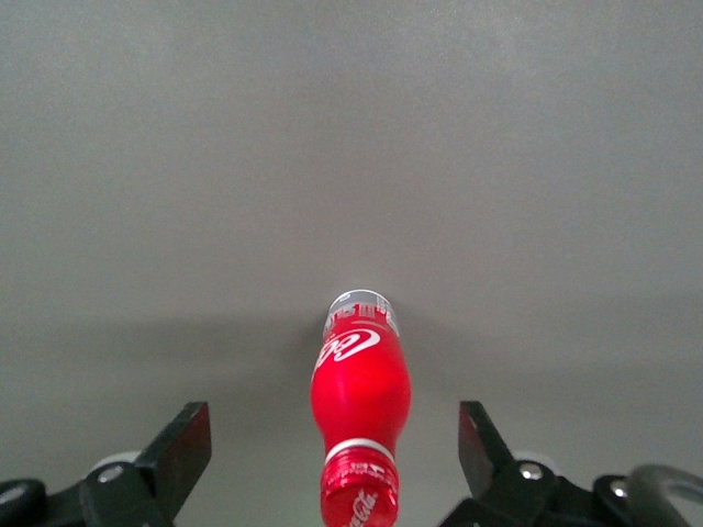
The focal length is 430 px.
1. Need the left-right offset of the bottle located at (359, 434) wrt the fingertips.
1.1 centimetres to the right.
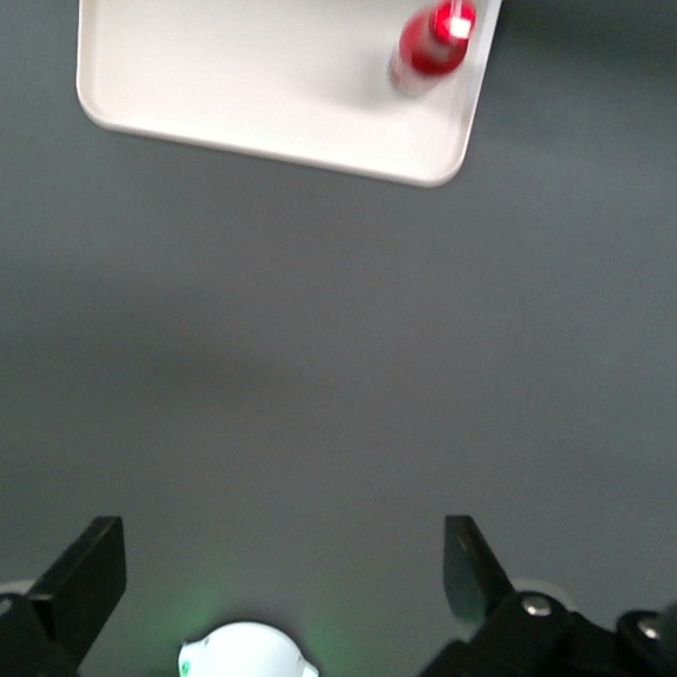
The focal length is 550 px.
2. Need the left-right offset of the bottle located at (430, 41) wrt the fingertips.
9.2 centimetres to the right.
